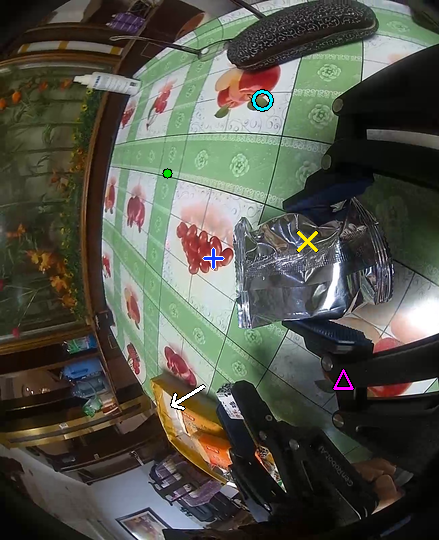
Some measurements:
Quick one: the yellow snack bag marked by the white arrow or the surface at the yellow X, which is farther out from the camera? yellow snack bag marked by the white arrow
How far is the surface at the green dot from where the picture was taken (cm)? 25.7
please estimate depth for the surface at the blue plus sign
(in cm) 21.2
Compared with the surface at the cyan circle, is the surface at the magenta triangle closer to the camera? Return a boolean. True
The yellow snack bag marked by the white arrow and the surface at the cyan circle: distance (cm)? 50.3
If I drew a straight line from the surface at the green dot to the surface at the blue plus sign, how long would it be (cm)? 14.5
